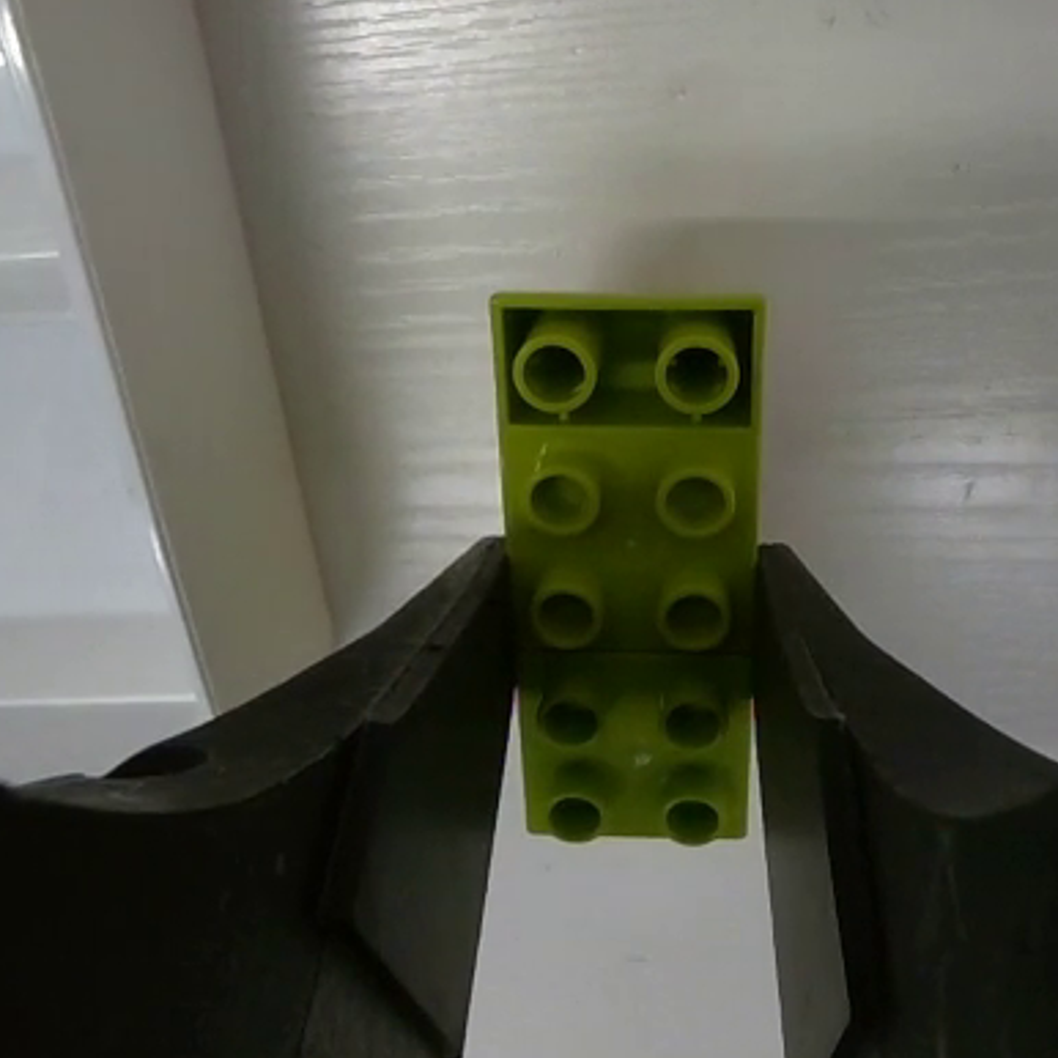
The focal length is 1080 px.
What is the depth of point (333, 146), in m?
0.152
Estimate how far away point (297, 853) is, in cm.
6.3
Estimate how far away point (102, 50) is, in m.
0.123
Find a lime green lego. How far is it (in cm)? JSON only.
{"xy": [631, 396], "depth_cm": 13.0}
